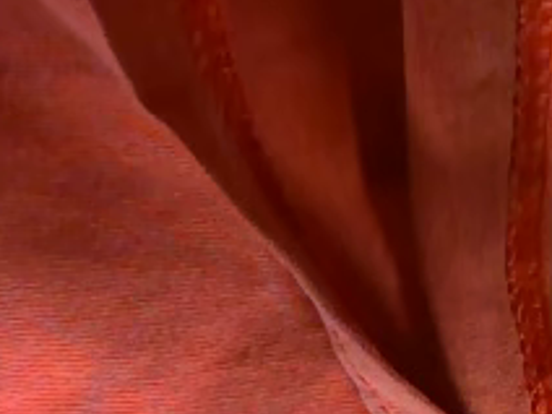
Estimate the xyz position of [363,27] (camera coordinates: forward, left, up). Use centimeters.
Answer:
(10.8, -1.1, 2.3)

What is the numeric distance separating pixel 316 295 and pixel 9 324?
4.3cm

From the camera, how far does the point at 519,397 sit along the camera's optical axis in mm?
107

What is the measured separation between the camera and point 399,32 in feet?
0.35

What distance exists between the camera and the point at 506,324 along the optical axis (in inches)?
4.18

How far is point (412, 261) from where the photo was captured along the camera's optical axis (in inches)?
4.43

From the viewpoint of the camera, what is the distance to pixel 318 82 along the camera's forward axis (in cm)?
11.1

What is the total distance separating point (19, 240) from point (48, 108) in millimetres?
18

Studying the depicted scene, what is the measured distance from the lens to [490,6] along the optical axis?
3.72 inches

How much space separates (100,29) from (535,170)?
0.05 m

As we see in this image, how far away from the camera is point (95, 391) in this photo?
0.413 ft

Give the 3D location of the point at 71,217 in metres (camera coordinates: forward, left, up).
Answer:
(0.121, 0.027, -0.002)

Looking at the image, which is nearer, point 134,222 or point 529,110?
point 529,110

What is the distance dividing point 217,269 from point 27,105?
33 millimetres

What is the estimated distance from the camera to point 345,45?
11.0 centimetres

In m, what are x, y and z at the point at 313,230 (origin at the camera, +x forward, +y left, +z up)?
(0.115, -0.006, -0.003)

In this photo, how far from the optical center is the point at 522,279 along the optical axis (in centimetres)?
10.5

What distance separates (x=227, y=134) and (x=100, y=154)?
2.0 centimetres

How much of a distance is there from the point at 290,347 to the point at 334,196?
2.4 cm
